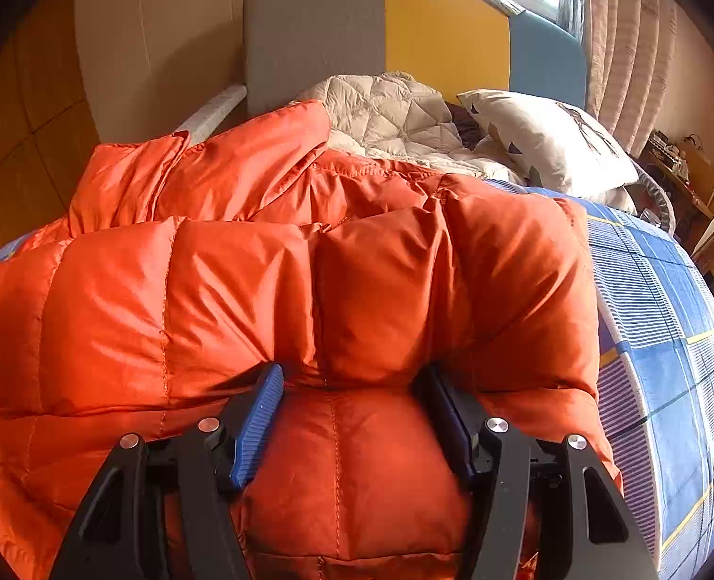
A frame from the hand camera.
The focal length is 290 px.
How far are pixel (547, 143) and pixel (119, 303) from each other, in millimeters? Approx. 610 millimeters.
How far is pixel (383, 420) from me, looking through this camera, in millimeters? Approx. 85 millimeters.
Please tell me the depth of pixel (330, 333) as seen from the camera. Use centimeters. Approx. 10.4 centimeters.
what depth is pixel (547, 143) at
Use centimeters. Approx. 40.0 centimeters.
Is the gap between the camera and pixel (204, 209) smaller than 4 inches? No.
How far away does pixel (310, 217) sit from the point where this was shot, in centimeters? Approx. 14.5 centimeters.
